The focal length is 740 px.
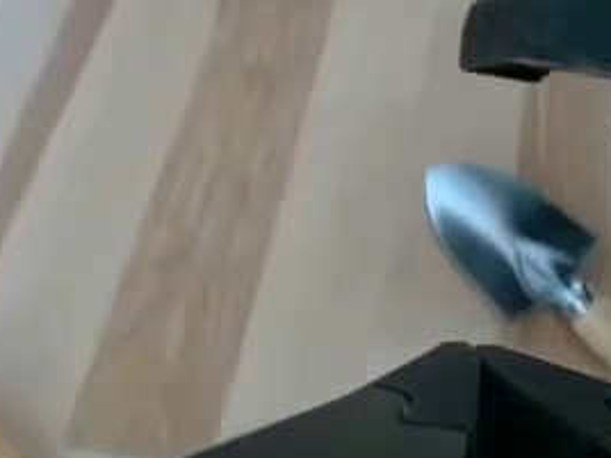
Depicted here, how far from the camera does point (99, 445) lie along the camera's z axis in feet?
0.788

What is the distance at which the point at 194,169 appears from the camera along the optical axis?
11.34 inches

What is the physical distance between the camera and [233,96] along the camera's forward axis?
304 mm

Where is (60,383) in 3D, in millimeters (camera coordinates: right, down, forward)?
(-78, 50, 249)

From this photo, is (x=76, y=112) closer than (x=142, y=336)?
No

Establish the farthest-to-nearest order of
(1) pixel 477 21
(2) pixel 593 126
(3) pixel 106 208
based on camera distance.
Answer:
(2) pixel 593 126 → (3) pixel 106 208 → (1) pixel 477 21

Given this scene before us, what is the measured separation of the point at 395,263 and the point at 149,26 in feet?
0.476

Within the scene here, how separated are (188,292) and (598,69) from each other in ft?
0.513

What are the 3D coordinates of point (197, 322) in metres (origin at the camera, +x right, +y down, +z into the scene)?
(-0.036, 0.032, 0.259)

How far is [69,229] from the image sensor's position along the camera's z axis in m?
0.276

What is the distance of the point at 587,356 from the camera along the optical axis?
25.4cm

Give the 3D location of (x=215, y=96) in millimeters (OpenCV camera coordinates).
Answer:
(-35, -52, 304)

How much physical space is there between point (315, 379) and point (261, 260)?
0.157ft

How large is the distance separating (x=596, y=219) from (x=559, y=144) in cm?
3.6

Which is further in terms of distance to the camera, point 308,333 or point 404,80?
point 404,80

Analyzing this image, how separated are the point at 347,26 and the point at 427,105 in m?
0.052

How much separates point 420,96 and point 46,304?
16.2 cm

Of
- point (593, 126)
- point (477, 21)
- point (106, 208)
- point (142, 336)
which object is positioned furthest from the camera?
point (593, 126)

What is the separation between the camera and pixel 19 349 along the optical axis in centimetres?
25.5

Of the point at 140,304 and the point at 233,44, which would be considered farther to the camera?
the point at 233,44

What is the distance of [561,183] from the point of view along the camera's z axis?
0.942 feet

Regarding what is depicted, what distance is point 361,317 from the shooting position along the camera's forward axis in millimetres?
260

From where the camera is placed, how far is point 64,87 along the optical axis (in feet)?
1.000
